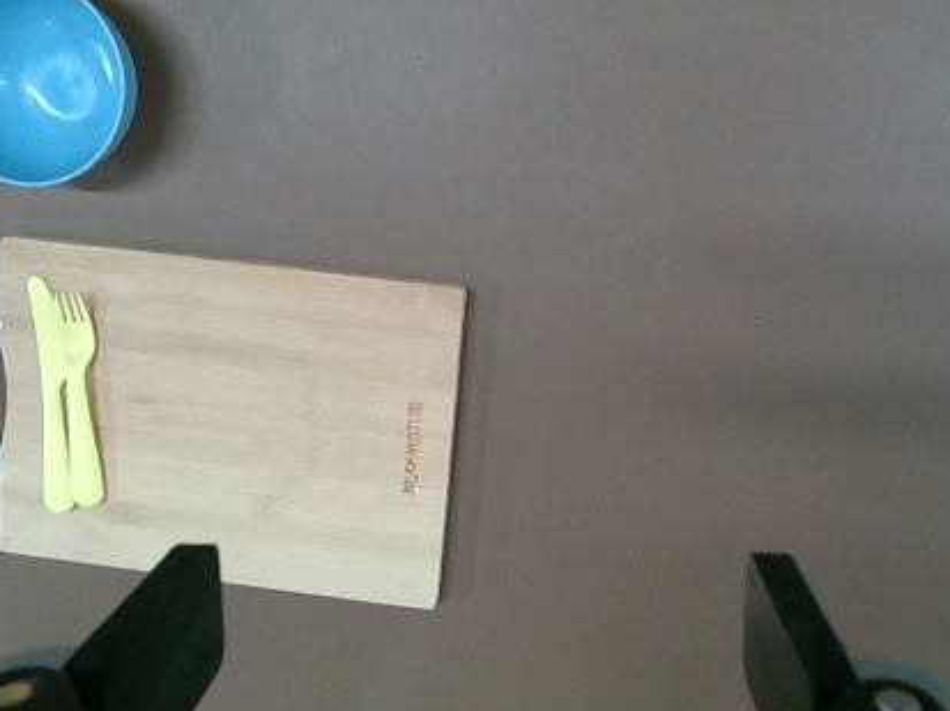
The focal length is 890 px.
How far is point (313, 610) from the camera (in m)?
0.658
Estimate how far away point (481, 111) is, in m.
0.601
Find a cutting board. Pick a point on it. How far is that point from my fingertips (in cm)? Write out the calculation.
Where the fingertips would meet: pixel (484, 602), depth ≈ 16.4 cm
Cutting board: pixel (274, 403), depth ≈ 62.4 cm
Ahead = object depth - fingertip depth = 62.4 - 16.4 = 46.0 cm
Right of the fingertips ≈ -17.6 cm
Down from the fingertips ≈ 3.5 cm
Total distance = sqrt(ahead^2 + right^2 + down^2) = sqrt(46.0^2 + (-17.6)^2 + 3.5^2) = 49.4 cm
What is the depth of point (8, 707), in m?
0.103
